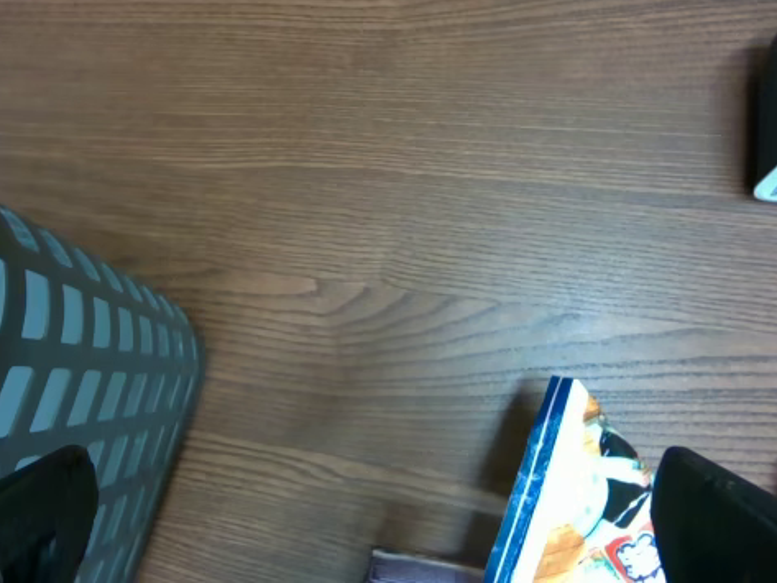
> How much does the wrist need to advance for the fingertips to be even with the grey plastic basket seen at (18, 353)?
3.3 inches
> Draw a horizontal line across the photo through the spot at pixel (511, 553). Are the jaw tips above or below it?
Above
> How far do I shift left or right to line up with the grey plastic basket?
Left 4.7 inches
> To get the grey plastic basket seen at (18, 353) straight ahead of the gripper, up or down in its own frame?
Down
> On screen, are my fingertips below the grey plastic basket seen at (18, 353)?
Yes
